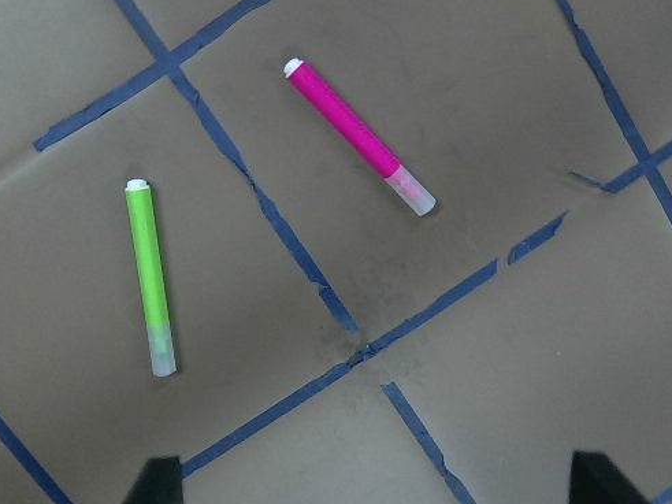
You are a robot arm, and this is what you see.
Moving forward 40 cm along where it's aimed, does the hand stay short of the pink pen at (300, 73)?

No.

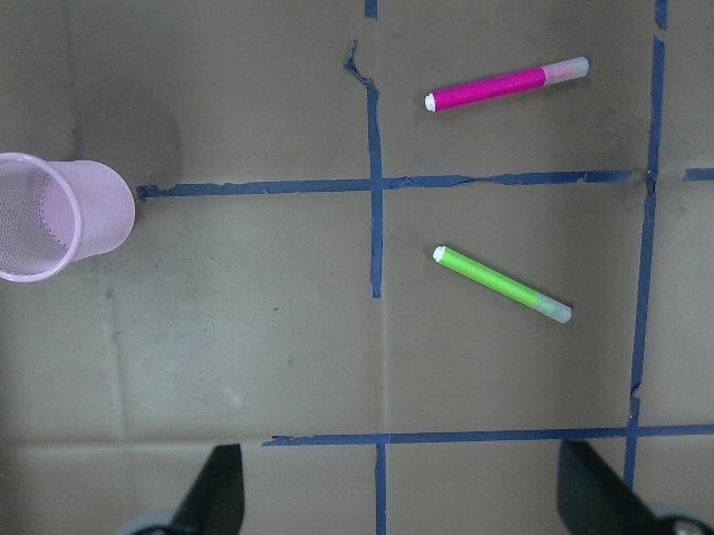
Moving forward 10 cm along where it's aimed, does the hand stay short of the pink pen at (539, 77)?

Yes.

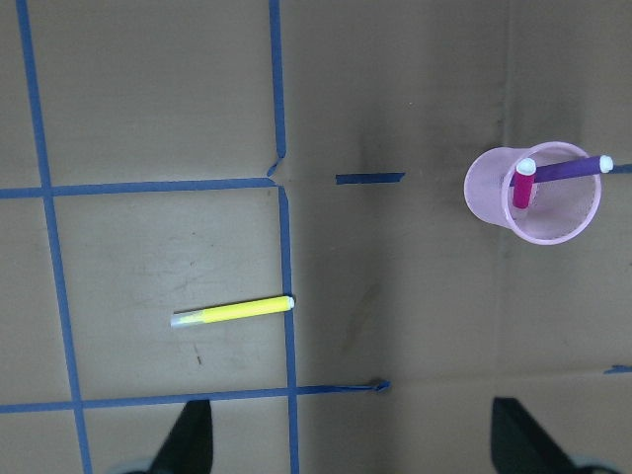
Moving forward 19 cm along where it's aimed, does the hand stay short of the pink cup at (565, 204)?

Yes.

